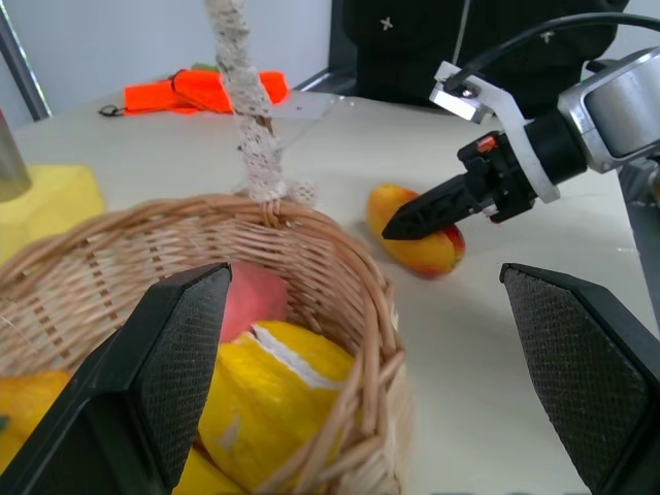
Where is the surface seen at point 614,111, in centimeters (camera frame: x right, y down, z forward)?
(17.2, -8.4, 24.4)

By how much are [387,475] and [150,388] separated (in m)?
0.088

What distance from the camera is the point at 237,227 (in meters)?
0.243

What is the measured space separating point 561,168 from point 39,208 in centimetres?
40.6

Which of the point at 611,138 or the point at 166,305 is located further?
the point at 611,138

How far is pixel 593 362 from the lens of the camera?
2.69 inches

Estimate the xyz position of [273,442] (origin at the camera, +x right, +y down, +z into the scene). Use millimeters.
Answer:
(-23, 78, 162)

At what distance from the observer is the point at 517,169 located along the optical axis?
272mm

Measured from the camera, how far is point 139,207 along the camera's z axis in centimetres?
23.2

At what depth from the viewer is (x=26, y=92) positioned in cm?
80.0

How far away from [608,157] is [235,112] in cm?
22.7

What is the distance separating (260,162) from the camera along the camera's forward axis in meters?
0.210

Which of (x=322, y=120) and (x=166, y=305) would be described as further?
(x=322, y=120)

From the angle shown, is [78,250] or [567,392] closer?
[567,392]

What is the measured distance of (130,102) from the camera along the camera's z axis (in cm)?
65.0

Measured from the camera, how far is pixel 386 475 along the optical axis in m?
0.122

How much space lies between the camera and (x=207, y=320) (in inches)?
3.46

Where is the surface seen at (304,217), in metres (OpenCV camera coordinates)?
(-0.013, -0.017, 0.215)

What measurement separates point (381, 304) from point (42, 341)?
7.59 inches

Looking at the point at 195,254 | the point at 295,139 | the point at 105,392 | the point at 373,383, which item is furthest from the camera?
the point at 295,139

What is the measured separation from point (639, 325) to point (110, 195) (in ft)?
1.575

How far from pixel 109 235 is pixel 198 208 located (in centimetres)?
5.3

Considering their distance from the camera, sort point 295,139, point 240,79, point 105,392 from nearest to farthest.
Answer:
point 105,392
point 240,79
point 295,139
